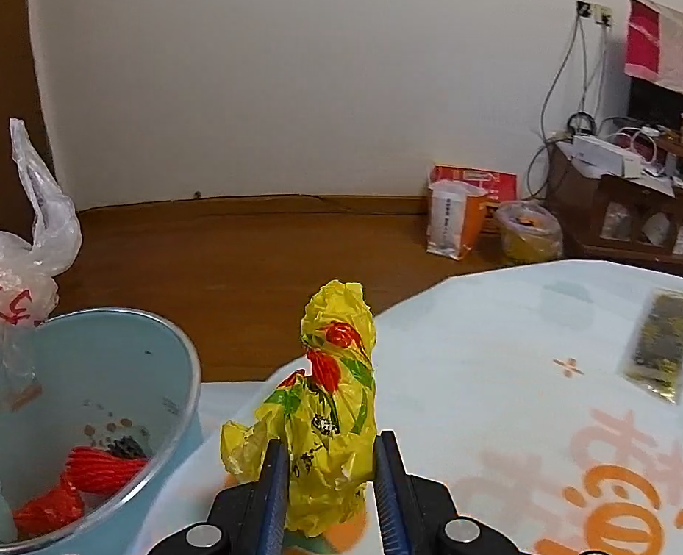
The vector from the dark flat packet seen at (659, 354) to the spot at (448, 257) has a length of 1.44 metres.
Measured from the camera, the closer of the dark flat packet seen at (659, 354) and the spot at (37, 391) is the dark flat packet seen at (659, 354).
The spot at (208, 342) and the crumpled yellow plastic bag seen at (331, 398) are 1.21 metres apart.
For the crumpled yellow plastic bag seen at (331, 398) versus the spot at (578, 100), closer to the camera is the crumpled yellow plastic bag seen at (331, 398).
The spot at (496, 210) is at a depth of 1.58 metres.
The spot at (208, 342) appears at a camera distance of 1.28 metres.
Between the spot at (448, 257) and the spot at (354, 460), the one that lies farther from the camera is the spot at (448, 257).
